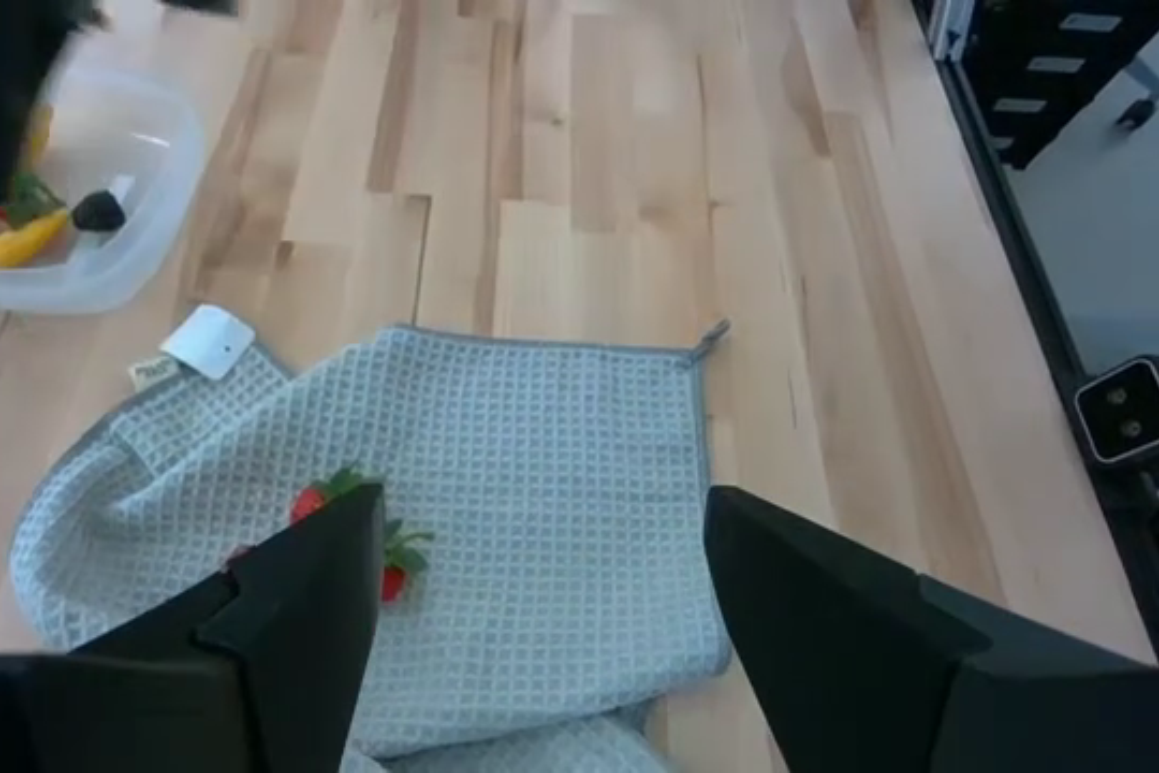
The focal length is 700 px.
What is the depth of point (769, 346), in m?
0.39
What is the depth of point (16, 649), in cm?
30.4
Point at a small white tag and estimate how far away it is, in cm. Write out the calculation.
Pixel: (209, 342)
Opposite edges: (189, 364), (231, 315)
Size in pixels = sqrt((231 - 189)^2 + (364 - 315)^2) = 65 px
Real size: about 3.4 cm
Depth = focal length * real size / size in pixels = 700 * 3.4 / 65 = 36.6 cm
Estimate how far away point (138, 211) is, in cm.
41.2
